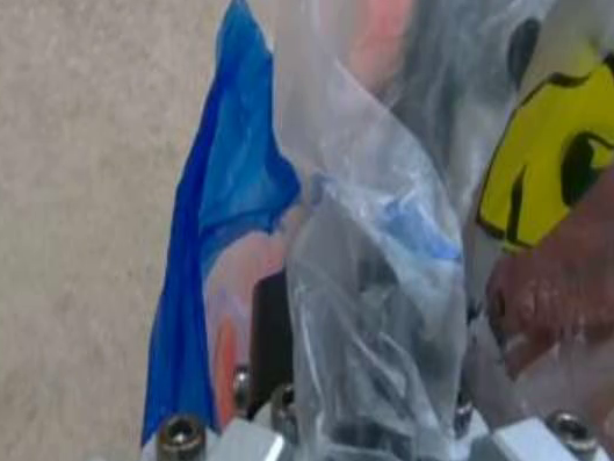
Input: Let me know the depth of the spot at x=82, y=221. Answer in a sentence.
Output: From the lens, the spot at x=82, y=221 is about 414 millimetres away.
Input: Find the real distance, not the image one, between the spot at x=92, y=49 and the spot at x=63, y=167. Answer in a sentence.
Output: The Euclidean distance from the spot at x=92, y=49 to the spot at x=63, y=167 measures 80 millimetres.
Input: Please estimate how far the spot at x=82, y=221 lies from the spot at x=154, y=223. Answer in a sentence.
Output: The actual distance between the spot at x=82, y=221 and the spot at x=154, y=223 is close to 53 millimetres.
